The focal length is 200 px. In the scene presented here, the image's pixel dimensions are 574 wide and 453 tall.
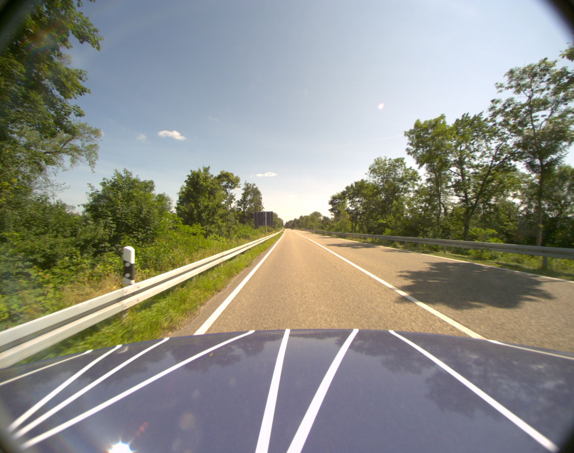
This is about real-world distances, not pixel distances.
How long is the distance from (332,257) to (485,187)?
17.5m

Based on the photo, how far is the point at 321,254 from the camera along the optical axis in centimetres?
1198

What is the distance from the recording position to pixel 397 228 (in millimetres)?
20871

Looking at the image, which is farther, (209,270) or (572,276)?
(572,276)

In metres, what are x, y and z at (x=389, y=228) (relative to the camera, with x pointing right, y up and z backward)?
(12.66, 0.03, -25.06)

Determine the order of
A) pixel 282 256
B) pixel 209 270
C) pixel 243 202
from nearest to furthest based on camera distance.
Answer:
pixel 209 270 → pixel 282 256 → pixel 243 202

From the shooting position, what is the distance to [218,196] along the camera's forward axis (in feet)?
99.6

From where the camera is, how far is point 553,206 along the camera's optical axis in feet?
72.6

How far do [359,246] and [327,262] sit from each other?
25.4 ft

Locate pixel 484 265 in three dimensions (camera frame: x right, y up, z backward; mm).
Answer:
(7513, -1389, -7711)

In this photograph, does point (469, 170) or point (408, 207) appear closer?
point (469, 170)

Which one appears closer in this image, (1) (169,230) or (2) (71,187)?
(1) (169,230)

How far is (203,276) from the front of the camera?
17.1 feet

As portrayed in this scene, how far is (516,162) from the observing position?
1670 cm

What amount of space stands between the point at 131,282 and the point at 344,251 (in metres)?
11.0

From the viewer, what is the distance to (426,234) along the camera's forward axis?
1631 centimetres

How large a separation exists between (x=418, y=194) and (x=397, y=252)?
19.1m

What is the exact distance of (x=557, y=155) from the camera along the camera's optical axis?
1285cm

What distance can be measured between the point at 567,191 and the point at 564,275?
27.8m

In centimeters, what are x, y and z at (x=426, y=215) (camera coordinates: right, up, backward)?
(1299, 126, -1888)

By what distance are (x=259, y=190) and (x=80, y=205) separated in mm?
28951

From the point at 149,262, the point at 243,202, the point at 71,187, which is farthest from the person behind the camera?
the point at 243,202

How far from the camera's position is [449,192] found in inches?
849
